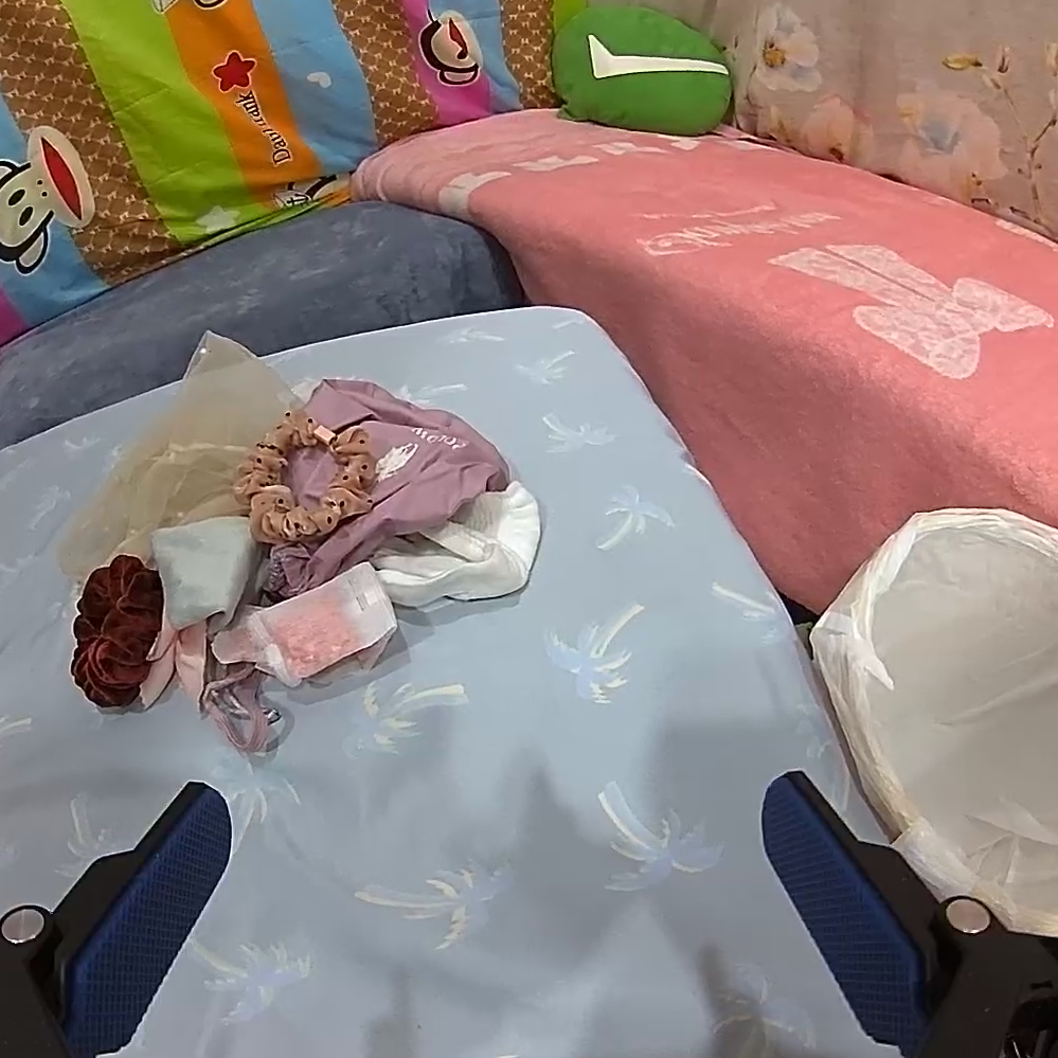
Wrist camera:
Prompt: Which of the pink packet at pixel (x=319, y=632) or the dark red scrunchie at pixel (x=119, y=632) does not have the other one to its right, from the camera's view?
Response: the pink packet

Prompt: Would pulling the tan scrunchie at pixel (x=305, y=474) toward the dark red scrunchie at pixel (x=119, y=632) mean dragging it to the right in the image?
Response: no

